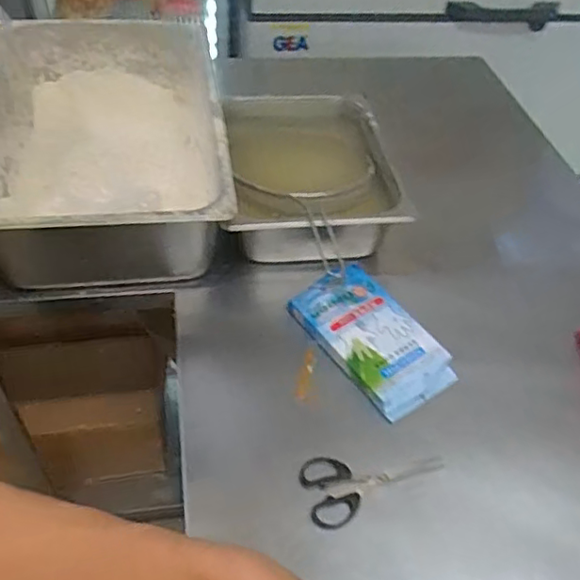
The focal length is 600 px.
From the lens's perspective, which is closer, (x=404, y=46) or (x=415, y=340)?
(x=415, y=340)

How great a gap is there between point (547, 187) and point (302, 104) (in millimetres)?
423

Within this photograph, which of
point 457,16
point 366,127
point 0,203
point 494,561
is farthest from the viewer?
point 457,16

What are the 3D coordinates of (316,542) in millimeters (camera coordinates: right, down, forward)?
(27, 258, 610)

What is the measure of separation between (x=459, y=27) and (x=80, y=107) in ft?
3.77

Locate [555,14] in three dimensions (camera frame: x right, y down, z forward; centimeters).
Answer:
(78.3, -81.4, 176.7)

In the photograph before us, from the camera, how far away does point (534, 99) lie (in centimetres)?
202.7

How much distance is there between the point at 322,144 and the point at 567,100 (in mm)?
1410

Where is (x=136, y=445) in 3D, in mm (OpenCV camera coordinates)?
(-311, 316, 1214)

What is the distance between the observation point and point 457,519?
634 mm

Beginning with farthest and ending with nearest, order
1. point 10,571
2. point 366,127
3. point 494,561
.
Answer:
point 366,127 > point 494,561 > point 10,571

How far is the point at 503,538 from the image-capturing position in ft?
2.05

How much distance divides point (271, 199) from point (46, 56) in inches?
20.77

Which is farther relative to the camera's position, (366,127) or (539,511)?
(366,127)

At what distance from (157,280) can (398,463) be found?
394mm

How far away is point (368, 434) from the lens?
0.68 meters

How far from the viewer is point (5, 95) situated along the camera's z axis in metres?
0.92

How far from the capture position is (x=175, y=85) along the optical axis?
3.644ft

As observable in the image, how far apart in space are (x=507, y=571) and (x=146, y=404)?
0.81m

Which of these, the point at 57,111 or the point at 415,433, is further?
the point at 57,111

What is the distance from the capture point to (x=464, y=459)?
671 millimetres

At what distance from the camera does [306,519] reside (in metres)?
0.62

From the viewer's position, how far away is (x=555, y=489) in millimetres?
655
